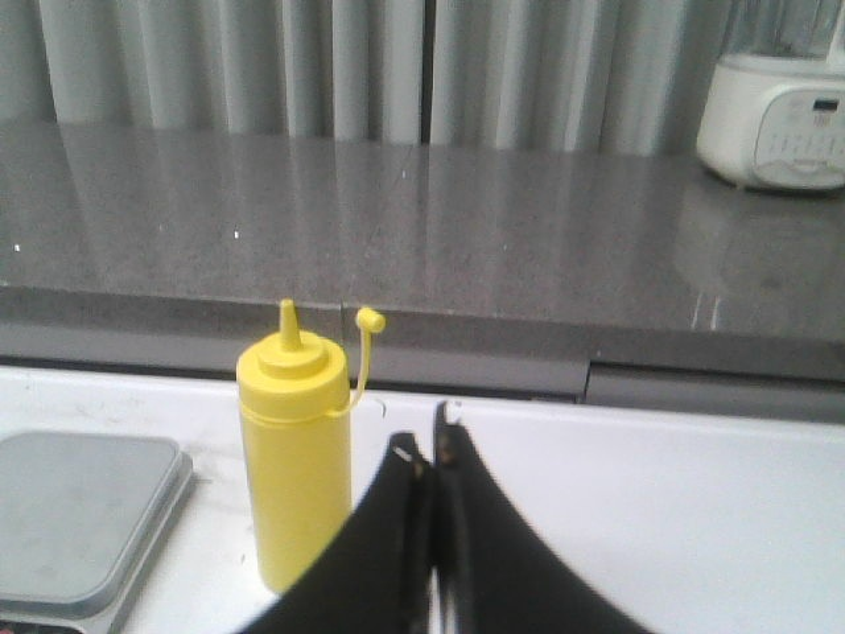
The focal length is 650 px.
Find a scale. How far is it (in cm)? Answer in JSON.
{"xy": [79, 522], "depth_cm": 41.4}
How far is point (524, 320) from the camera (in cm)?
56.6
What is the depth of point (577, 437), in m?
0.571
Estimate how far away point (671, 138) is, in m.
1.111
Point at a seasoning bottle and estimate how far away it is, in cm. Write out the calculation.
Pixel: (297, 451)
Edge pixels: (241, 435), (350, 455)
Span in pixels = sqrt((350 - 241)**2 + (455 - 435)**2) = 111 px
Actual span ~ 6.4 cm
Distance from the camera = focal length * actual span / span in pixels = 650 * 6.4 / 111 = 37.5 cm
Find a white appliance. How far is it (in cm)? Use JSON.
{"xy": [775, 119], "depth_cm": 85.4}
